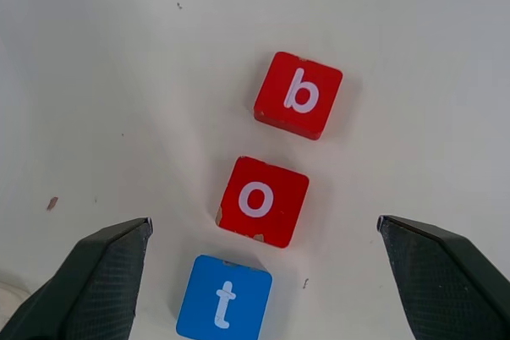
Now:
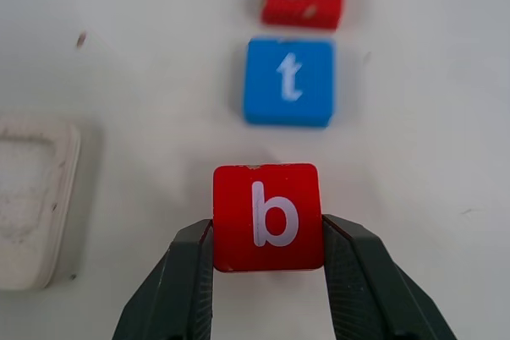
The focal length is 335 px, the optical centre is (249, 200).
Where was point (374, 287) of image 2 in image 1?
on the gripper
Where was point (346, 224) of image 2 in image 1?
on the gripper
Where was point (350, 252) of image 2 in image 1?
on the gripper
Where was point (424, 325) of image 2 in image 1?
on the gripper
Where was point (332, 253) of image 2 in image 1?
on the gripper
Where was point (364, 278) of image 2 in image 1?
on the gripper
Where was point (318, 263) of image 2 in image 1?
on the gripper
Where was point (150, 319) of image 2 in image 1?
on the gripper
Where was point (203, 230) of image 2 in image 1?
on the gripper
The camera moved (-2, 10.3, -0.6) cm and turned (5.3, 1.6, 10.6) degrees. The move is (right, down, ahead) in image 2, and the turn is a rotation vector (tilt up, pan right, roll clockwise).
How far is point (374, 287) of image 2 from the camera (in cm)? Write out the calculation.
In image 1: it moves with the camera, so can't triangulate
Depth: about 6.5 cm
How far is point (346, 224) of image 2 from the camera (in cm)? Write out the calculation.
In image 1: it moves with the camera, so can't triangulate
Depth: about 8.9 cm
